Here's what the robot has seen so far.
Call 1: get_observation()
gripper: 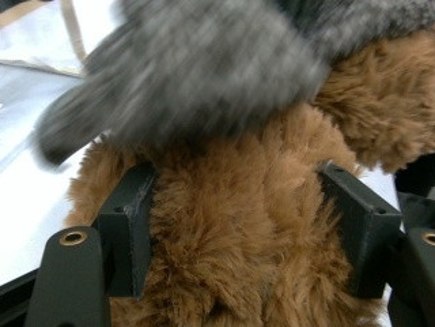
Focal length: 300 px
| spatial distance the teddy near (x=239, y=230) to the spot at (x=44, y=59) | 13.9in |
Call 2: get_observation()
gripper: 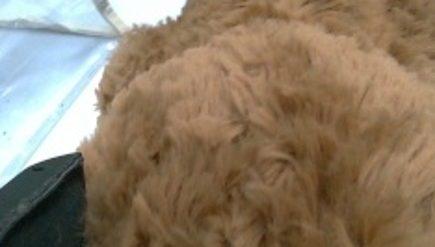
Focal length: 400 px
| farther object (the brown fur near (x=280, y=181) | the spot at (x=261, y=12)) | the spot at (x=261, y=12) |
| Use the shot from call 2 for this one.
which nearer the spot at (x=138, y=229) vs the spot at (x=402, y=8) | the spot at (x=138, y=229) |
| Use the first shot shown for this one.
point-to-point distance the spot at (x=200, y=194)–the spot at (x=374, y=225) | 1.7in |
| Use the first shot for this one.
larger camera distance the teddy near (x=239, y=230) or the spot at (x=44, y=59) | the spot at (x=44, y=59) |
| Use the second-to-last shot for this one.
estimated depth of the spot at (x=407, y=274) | 2.6in |
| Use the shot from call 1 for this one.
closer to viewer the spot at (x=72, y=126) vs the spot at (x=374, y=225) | the spot at (x=374, y=225) |
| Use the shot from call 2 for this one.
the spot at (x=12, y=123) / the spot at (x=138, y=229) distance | 9.5in |
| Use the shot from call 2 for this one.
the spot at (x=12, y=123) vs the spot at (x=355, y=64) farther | the spot at (x=12, y=123) |
